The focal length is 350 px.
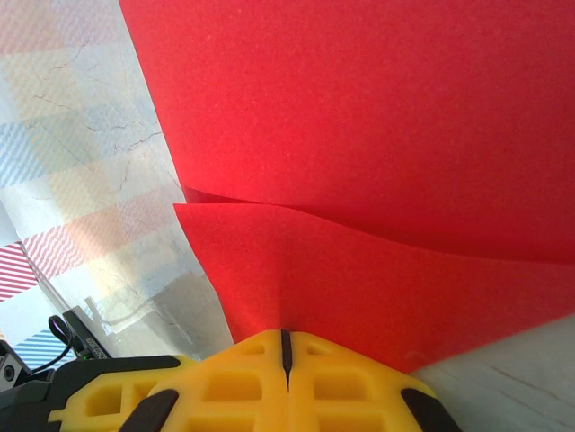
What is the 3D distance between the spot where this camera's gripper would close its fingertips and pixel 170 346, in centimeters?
11.2

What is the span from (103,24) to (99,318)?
0.895ft

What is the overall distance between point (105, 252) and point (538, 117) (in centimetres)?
20.5

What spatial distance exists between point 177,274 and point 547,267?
11.7cm

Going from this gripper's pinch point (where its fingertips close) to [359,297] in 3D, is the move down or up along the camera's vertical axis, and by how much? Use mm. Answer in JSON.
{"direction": "up", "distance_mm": 19}

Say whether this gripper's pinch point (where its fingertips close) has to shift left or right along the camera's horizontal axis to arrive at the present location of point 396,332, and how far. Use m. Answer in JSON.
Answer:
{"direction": "right", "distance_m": 0.020}

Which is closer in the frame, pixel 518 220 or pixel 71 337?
pixel 518 220

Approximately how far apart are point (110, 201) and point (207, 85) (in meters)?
0.101

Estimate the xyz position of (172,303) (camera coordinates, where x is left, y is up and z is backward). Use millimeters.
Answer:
(48, -37, -153)

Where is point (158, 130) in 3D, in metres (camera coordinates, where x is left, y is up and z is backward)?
(0.035, 0.025, -0.100)

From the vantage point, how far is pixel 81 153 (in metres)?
0.156

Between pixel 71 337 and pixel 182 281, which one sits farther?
pixel 71 337

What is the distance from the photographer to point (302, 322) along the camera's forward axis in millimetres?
86

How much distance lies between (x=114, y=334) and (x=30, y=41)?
21.7 centimetres

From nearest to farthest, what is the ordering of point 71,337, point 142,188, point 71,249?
point 142,188 → point 71,249 → point 71,337

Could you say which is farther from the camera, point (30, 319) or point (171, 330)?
point (30, 319)

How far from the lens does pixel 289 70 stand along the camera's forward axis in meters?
0.060

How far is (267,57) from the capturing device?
62 mm

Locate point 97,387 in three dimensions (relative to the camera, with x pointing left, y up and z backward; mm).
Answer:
(60, -55, -113)

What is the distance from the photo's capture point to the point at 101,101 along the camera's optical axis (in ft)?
0.389

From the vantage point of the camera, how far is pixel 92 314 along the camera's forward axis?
322mm

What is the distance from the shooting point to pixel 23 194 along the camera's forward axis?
1.048ft

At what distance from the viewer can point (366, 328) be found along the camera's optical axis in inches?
2.83

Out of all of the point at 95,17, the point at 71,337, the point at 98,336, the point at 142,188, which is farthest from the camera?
the point at 71,337

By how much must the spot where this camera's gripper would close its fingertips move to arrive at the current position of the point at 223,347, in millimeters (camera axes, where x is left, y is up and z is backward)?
(24, -14, -40)

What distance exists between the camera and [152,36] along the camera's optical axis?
83 millimetres

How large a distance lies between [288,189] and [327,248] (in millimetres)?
14
